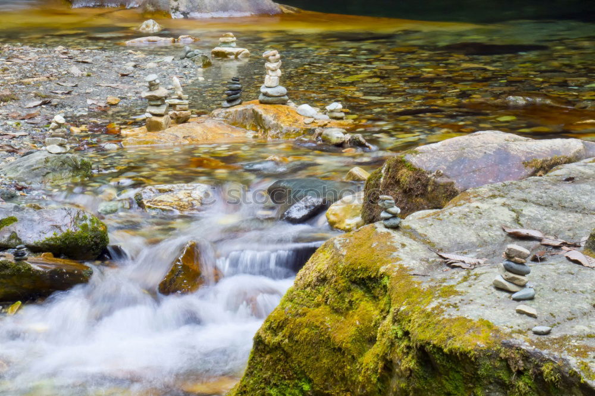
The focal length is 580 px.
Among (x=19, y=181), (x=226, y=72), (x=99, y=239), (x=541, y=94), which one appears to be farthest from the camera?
(x=226, y=72)

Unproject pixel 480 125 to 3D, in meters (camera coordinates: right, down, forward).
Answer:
(2.64, -1.05, 8.31)

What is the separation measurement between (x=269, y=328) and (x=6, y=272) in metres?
2.58

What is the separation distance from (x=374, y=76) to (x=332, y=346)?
10.4 meters

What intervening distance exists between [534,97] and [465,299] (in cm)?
866

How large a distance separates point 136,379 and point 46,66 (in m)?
10.3

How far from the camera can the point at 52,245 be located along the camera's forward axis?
4781 mm

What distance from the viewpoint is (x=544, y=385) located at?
171 centimetres

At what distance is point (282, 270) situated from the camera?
16.4ft

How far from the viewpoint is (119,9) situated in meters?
23.9

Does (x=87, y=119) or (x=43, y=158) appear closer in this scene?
(x=43, y=158)

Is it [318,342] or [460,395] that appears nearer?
[460,395]

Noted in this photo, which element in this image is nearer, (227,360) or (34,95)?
(227,360)

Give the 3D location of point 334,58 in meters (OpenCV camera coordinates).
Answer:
(0.91, -3.48, 14.37)

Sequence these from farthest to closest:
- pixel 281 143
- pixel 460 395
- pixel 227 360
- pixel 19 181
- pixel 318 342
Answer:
pixel 281 143, pixel 19 181, pixel 227 360, pixel 318 342, pixel 460 395

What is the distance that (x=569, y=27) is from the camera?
19297 millimetres

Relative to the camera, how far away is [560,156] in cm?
442

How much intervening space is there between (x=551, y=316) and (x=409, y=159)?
267cm

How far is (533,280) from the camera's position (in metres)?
2.12

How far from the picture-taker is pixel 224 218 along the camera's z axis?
5863 millimetres

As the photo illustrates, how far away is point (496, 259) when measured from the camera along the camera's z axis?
97.0 inches

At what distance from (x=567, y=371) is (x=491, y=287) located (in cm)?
49

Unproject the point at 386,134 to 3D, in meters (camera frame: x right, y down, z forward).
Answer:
(1.26, -0.91, 8.16)
